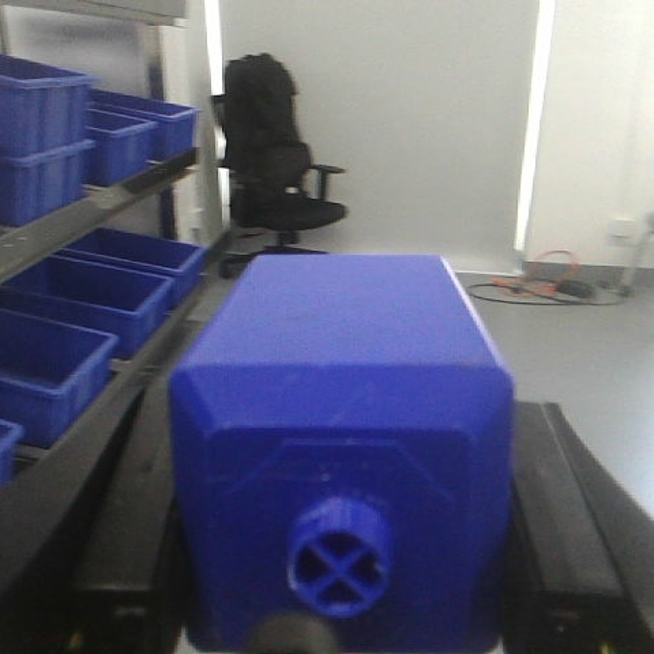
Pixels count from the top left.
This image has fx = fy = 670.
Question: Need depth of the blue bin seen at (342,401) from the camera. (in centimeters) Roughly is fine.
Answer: 8 centimeters

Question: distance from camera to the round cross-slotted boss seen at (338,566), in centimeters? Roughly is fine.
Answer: 8 centimeters

